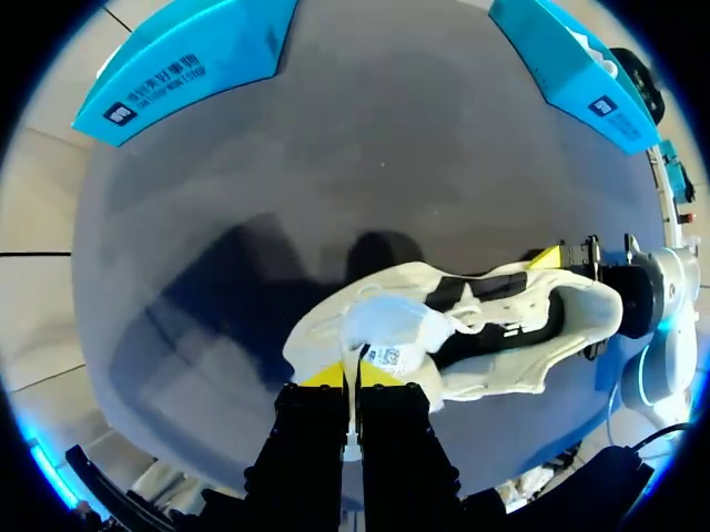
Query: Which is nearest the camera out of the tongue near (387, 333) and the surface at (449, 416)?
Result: It looks like the tongue near (387, 333) is nearer.
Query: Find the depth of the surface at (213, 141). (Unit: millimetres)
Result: Estimated at 217 millimetres.
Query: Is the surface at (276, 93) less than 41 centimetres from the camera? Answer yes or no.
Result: yes
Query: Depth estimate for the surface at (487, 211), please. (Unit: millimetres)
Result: Looks like 210 millimetres.
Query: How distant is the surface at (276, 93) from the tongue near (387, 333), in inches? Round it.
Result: I get 11 inches.
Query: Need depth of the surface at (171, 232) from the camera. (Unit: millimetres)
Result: 222 millimetres from the camera.
